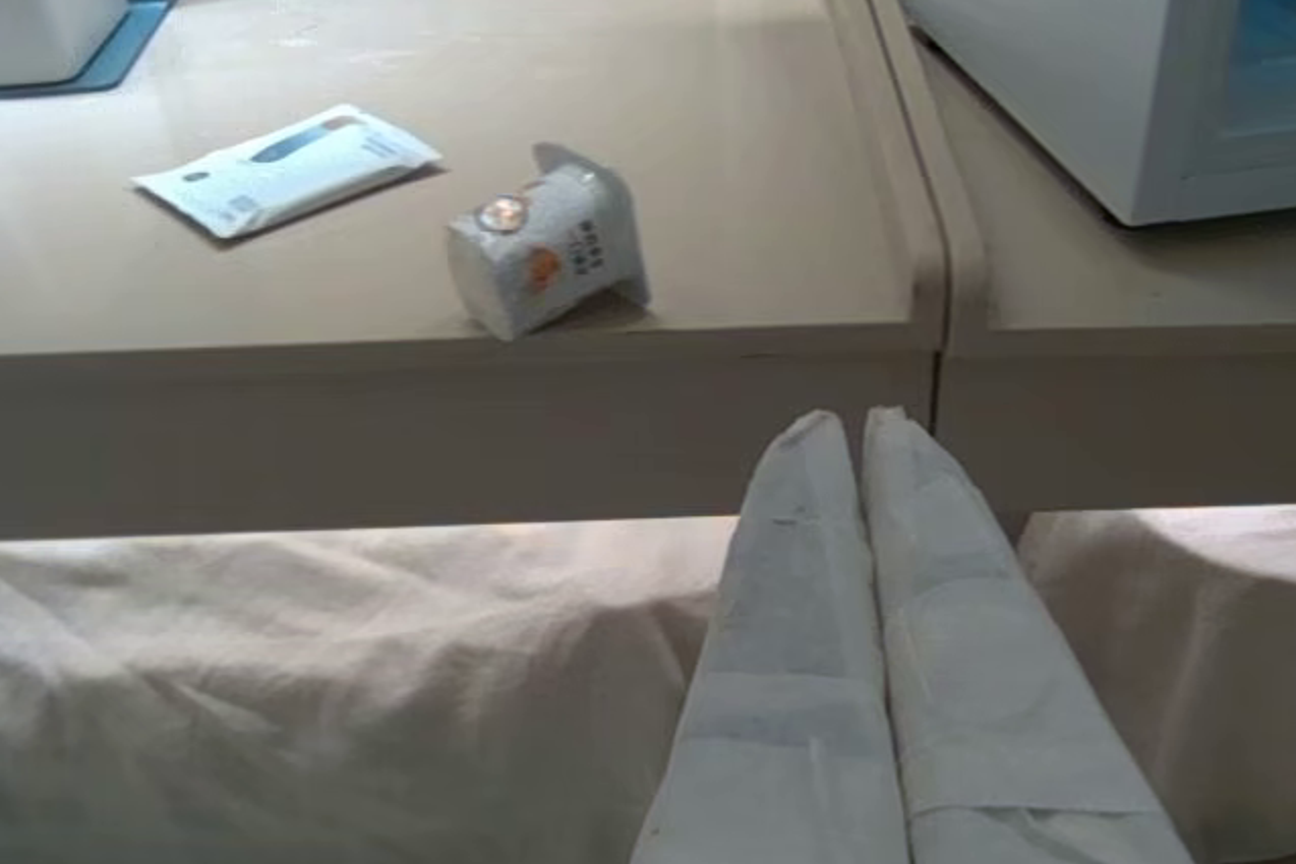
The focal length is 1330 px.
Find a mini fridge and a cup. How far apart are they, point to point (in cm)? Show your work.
Mini fridge: pixel (1048, 31), depth ≈ 62.0 cm
Cup: pixel (550, 244), depth ≈ 51.0 cm
Offset in the image plane ≈ 25.0 cm
Depth offset = 62.0 - 51.0 = 11.0 cm
Distance = √(offset in the image plane² + depth offset²) = √(25.0² + 11.0²) = 27.3 cm
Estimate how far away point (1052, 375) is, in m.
0.561
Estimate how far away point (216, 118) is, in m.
0.728
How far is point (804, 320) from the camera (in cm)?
54.3
